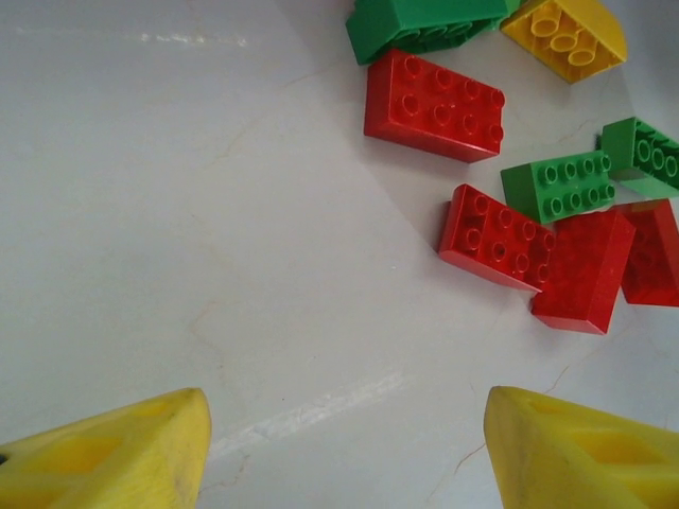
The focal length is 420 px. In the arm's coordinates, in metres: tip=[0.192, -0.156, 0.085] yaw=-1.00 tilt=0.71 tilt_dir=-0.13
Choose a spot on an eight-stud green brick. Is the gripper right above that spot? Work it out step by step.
Eight-stud green brick: pixel (553, 190)
Going straight down, the gripper lands at: (254, 360)
Error right in the image ≈ 0.147 m
Error up in the image ≈ 0.074 m
Image right, in the arm's axes = (cos(yaw), sin(yaw)) = (cos(-1.00), sin(-1.00)) = (0.540, -0.841)
Image up, in the arm's axes = (-sin(yaw), cos(yaw)) = (0.841, 0.540)
Move = error right × image right + error up × image up = 0.147 × (0.540, -0.841) + 0.074 × (0.841, 0.540) = (0.142, -0.084) m
Goal = tip + move = (0.192, -0.156) + (0.142, -0.084) = (0.334, -0.240) m
Length of the move = √(0.142² + (-0.084)²) = 0.165 m
Lined up (within 0.02 m)? 0.165 ≥ 0.02, so no
